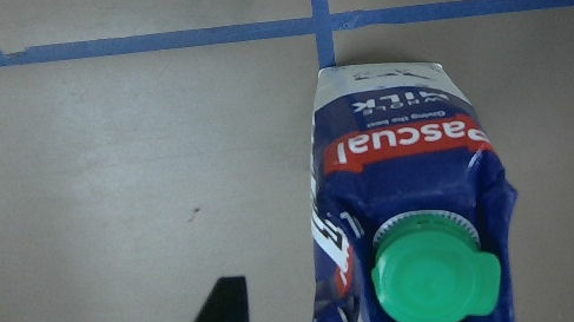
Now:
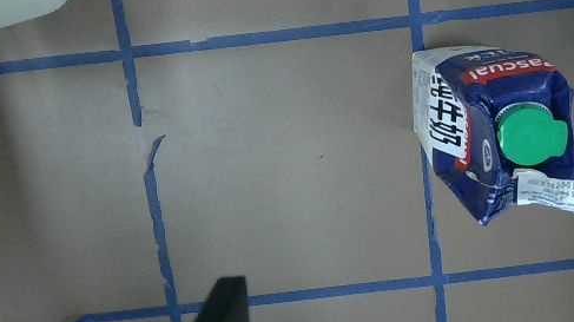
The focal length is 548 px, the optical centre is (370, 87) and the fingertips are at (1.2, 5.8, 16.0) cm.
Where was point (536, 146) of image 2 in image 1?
[443, 299]
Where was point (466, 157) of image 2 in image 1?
[347, 272]
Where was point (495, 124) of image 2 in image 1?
[370, 254]
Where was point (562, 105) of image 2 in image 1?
[495, 220]
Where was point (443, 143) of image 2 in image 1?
[323, 235]
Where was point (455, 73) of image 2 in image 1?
[319, 143]
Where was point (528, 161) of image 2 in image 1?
out of view
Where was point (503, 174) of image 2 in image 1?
out of view
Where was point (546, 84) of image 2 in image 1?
[467, 176]
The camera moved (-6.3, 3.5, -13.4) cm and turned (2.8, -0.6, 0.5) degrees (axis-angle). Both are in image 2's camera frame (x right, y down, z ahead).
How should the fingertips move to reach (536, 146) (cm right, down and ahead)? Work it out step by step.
Match in image 1: (443, 299)
Lens distortion: small
With the camera's turn undone = (443, 299) rotated by (-2.8, 0.6, -0.5) degrees = (452, 330)
Disparity in y = 330 - 146 = 184 px
Pixels from centre = 330 - 87 = 243 px
Depth = (focal length · move down - pixels from centre · move ahead) / disparity = (548 · 3.5 - 243 · (-13.4)) / 184 = (1918 - (-3256.2)) / 184 = 5174.2 / 184 = 28.1 cm
Right of the camera = (x - centre x) · depth / focal length = (536 - 370) · 28.1 / 548 = 8.5 cm
Down from the camera = (y - centre y) · depth / focal length = (146 - 87) · 28.1 / 548 = 3.0 cm
Offset = (right, down, depth) - fingertips = (8.5, 3.0, 28.1) - (1.2, 5.8, 16.0) = (7.3, -2.8, 12.1) cm
Between the fingers? no
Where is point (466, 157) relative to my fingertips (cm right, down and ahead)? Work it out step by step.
Match in image 1: (347, 272)
Lens distortion: small
With the camera's turn undone = (347, 272) rotated by (-2.8, 0.6, -0.5) degrees = (354, 302)
Disparity in y = 302 - 157 = 145 px
Pixels from centre = 302 - 87 = 215 px
Depth = (focal length · move down - pixels from centre · move ahead) / disparity = (548 · 3.5 - 215 · (-13.4)) / 145 = (1918 - (-2881)) / 145 = 4799 / 145 = 33.1 cm
Right of the camera = (x - centre x) · depth / focal length = (466 - 370) · 33.1 / 548 = 5.8 cm
Down from the camera = (y - centre y) · depth / focal length = (157 - 87) · 33.1 / 548 = 4.2 cm
Offset = (right, down, depth) - fingertips = (5.8, 4.2, 33.1) - (1.2, 5.8, 16.0) = (4.6, -1.6, 17.1) cm
Between the fingers? no
